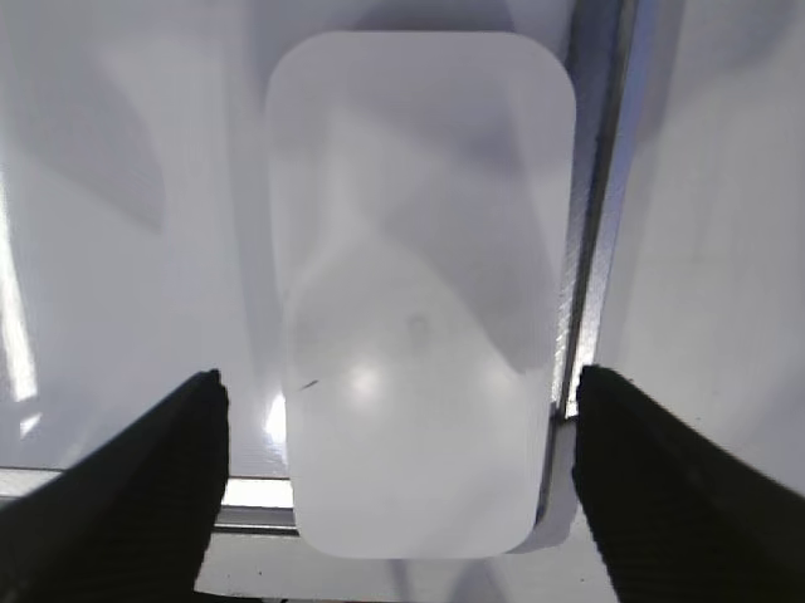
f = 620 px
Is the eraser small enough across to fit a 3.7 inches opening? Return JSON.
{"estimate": true}
